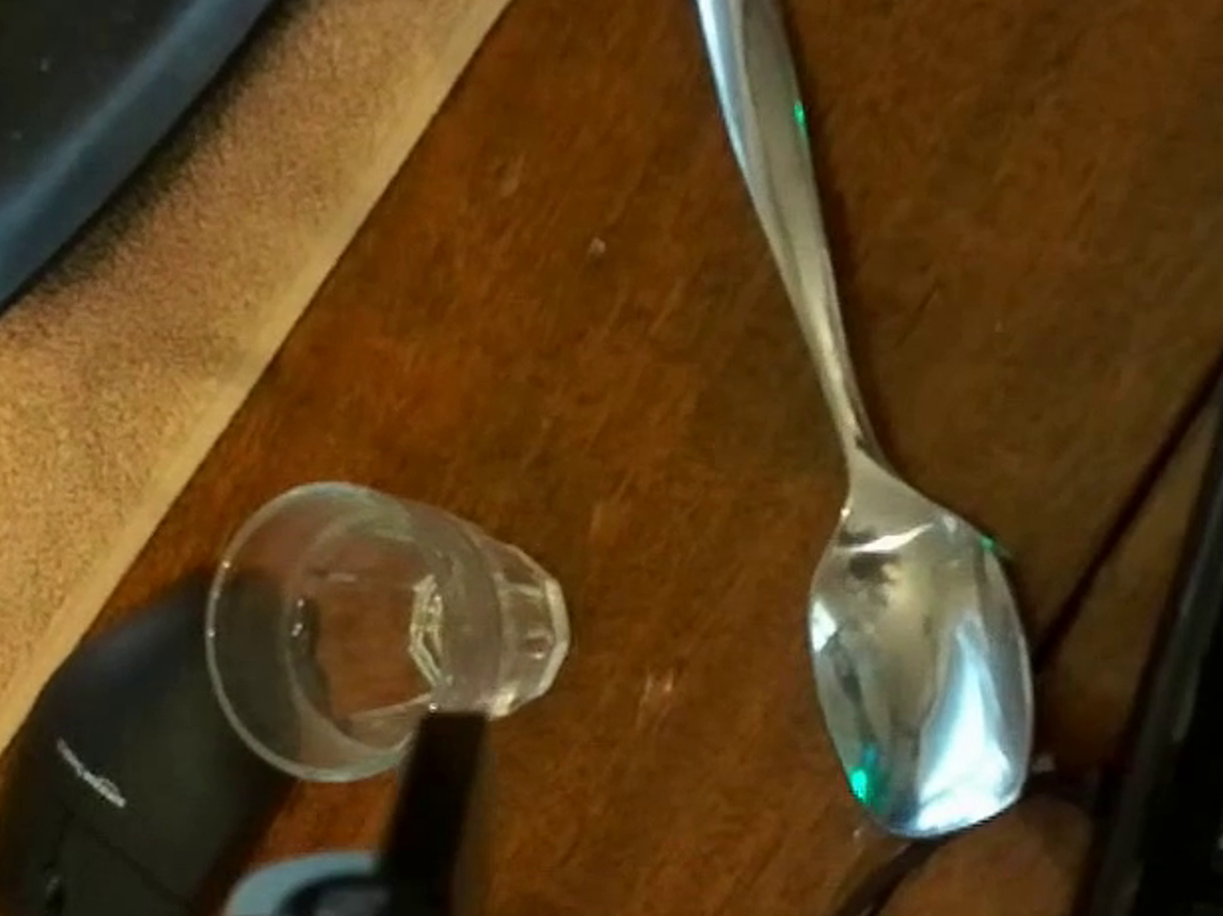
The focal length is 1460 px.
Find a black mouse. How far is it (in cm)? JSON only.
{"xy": [140, 799], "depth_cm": 30.9}
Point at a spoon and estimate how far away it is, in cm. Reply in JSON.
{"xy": [919, 654], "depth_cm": 25.7}
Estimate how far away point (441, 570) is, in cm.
25.4
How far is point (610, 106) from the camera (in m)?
0.295
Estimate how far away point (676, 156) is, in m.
0.290
